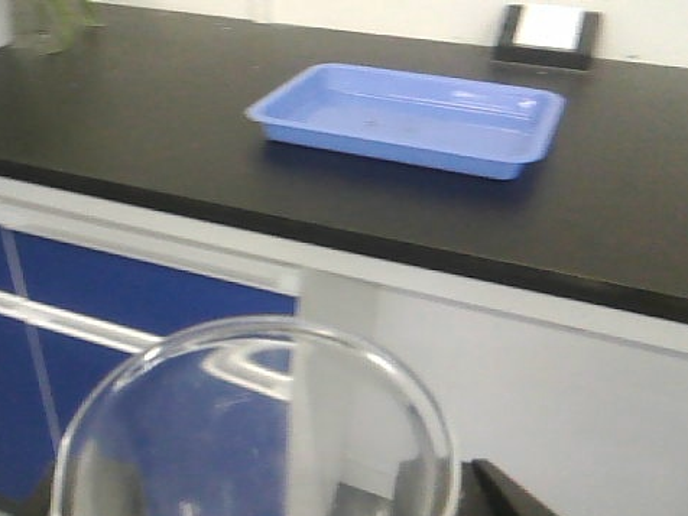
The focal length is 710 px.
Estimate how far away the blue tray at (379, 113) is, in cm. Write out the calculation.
Physical size ≈ 33.5 cm
Opposite edges: (266, 96), (551, 139)
Apparent size = √((551 - 266)² + (139 - 96)²) = 288 px
Depth = focal length · physical size / apparent size = 710 · 33.5 / 288 = 82.6 cm
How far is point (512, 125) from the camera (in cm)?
89.7
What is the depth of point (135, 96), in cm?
97.3
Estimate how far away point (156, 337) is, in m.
0.880
